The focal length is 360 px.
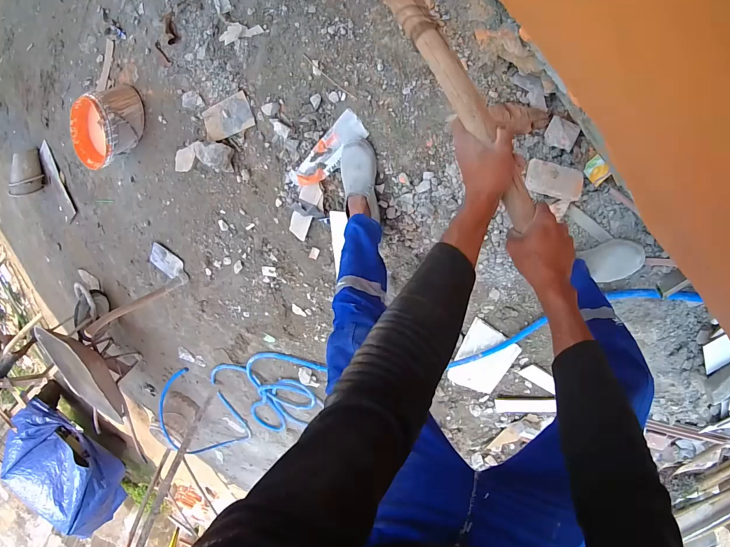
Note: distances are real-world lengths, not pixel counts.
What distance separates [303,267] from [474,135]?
968 mm

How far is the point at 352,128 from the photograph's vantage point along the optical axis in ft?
3.104

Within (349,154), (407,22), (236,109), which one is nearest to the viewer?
(407,22)

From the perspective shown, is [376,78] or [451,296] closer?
[451,296]

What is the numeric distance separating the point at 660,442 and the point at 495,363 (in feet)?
3.175

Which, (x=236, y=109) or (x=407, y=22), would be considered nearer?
(x=407, y=22)

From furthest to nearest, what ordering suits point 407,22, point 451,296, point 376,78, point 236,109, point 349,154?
1. point 236,109
2. point 349,154
3. point 376,78
4. point 407,22
5. point 451,296

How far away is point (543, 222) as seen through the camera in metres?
0.434

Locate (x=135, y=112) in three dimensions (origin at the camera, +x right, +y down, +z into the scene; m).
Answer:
(-0.943, -0.627, 1.119)

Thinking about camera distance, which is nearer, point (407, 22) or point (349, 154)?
point (407, 22)

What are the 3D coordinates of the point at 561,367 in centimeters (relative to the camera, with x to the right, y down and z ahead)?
(22.1, 10.9, 35.6)

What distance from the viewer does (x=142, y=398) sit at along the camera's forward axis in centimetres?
313.6

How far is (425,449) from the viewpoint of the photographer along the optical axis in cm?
50.4

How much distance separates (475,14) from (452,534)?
100.6cm

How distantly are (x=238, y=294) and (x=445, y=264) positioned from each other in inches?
54.15

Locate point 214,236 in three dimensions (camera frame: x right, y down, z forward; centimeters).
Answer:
(-63.3, -15.3, 141.0)

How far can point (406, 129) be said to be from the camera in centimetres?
88.0

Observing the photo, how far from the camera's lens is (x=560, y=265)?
0.409 meters

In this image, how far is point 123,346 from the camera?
245.3 centimetres

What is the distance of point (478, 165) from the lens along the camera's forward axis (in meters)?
0.424

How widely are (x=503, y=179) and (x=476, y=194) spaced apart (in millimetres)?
42

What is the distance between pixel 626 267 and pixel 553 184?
28.4cm

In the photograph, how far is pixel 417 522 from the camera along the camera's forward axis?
41.8cm
